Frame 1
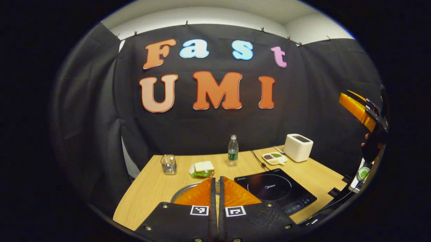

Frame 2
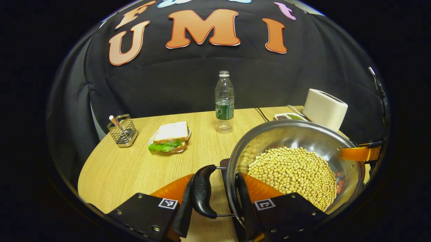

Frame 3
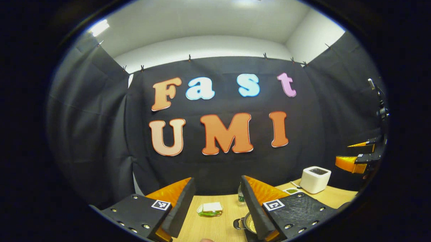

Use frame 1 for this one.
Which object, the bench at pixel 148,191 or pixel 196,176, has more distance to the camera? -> Pixel 196,176.
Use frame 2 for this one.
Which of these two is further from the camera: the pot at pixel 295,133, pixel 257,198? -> The pot at pixel 295,133.
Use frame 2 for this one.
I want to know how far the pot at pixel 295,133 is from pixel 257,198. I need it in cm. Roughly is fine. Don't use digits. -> Nineteen centimetres.
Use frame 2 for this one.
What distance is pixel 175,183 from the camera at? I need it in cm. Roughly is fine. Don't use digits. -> Ten centimetres.
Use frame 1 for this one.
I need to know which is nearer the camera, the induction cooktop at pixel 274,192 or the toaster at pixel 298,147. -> The induction cooktop.
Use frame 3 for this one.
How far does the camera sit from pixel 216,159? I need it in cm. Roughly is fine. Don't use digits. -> Seventy centimetres.
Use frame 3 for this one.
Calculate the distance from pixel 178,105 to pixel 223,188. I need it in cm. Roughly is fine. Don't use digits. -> Seventy-two centimetres.
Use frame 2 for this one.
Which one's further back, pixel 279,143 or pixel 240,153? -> Pixel 279,143.
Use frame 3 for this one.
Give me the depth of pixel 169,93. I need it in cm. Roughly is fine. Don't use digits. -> Seventy-two centimetres.
